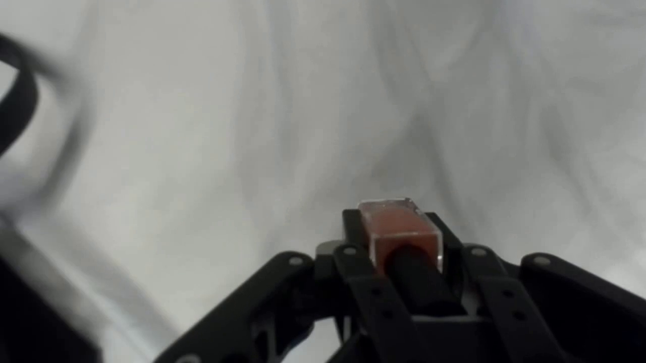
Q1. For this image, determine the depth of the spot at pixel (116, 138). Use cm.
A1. 21.9 centimetres

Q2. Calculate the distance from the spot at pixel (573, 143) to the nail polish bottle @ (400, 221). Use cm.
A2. 15.0 centimetres

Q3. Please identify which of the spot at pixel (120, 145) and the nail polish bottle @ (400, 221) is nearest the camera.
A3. the nail polish bottle @ (400, 221)

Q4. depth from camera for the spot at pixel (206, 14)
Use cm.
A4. 20.2 centimetres

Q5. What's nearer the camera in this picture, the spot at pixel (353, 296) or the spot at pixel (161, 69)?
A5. the spot at pixel (353, 296)

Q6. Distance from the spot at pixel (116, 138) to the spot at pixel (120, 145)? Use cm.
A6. 0.4 centimetres

